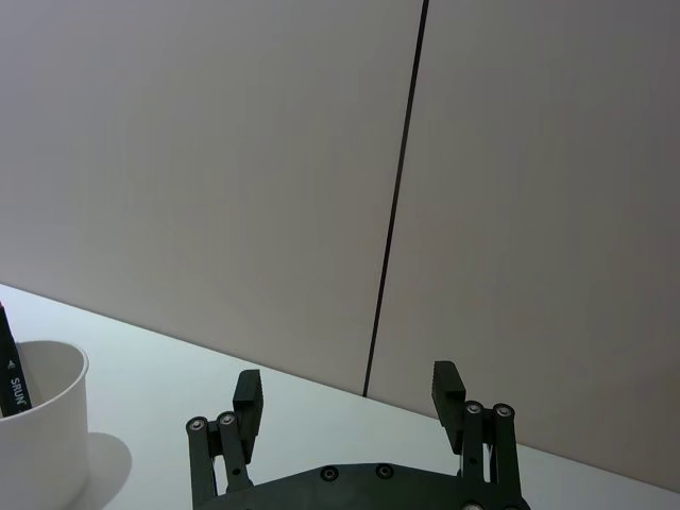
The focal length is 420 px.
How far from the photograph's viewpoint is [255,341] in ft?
1.63

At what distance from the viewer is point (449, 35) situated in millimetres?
318

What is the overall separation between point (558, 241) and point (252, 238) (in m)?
0.29

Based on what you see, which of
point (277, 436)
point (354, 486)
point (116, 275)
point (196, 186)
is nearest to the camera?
point (354, 486)

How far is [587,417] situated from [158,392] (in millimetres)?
429

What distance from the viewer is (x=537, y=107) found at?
1.029ft

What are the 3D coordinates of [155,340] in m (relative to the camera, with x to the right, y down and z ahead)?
(-0.231, 0.109, 0.531)

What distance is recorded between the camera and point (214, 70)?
39.5 cm

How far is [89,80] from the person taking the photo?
447mm

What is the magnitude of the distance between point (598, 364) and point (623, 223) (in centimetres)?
13.0

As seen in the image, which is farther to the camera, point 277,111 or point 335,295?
point 335,295

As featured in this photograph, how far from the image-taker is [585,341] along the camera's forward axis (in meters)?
0.36

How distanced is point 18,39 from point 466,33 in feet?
1.56

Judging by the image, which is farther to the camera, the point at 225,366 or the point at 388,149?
the point at 225,366

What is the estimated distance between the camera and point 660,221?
1.019 ft

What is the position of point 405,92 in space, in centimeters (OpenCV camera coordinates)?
(5.6, -13.4, 34.4)

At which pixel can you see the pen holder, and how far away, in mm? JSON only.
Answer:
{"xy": [37, 430], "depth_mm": 269}

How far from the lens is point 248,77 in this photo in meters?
0.39
